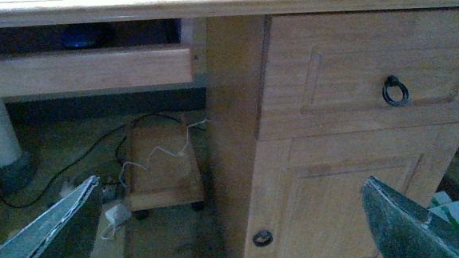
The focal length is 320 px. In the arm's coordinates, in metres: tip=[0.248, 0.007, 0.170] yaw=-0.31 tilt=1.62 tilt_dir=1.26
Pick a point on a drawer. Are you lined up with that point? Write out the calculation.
Drawer: pixel (329, 62)
Where the gripper would land if it went straight down: (228, 190)
Offset right in the picture ≈ 0.167 m
Offset up in the picture ≈ 0.357 m
Picture right, in the arm's axes = (cos(yaw), sin(yaw)) = (cos(-0.31), sin(-0.31)) = (0.952, -0.305)
Picture up, in the arm's axes = (-sin(yaw), cos(yaw)) = (0.305, 0.952)
Move = offset right × picture right + offset up × picture up = 0.167 × (0.952, -0.305) + 0.357 × (0.305, 0.952) = (0.268, 0.289) m
Goal = tip + move = (0.248, 0.007) + (0.268, 0.289) = (0.516, 0.296) m
Length of the move = √(0.268² + 0.289²) = 0.394 m
Lined up (within 0.02 m)? 0.394 ≥ 0.02, so no
